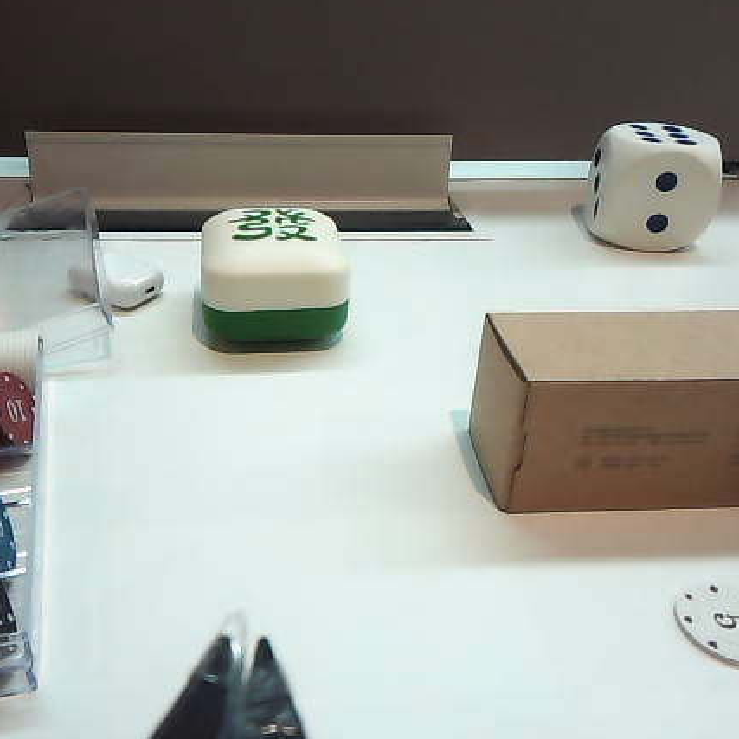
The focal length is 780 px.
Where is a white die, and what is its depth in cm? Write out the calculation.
Location: (653, 198)
Opposite edges: (644, 250), (664, 124)
Apparent size = sqrt((664 - 644)**2 + (250 - 124)**2) = 128 px
Actual size ~ 10.0 cm
Distance = focal length * actual size / apparent size = 780 * 10.0 / 128 = 60.9 cm
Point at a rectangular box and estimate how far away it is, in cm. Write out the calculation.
Location: (719, 405)
Opposite edges: (661, 313), (664, 507)
Apparent size = sqrt((664 - 661)**2 + (507 - 313)**2) = 194 px
Actual size ~ 8.8 cm
Distance = focal length * actual size / apparent size = 780 * 8.8 / 194 = 35.4 cm
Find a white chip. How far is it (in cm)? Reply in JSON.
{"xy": [722, 620], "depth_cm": 29.3}
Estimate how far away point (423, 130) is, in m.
0.717
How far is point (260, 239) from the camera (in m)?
0.450
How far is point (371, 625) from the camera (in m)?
0.289
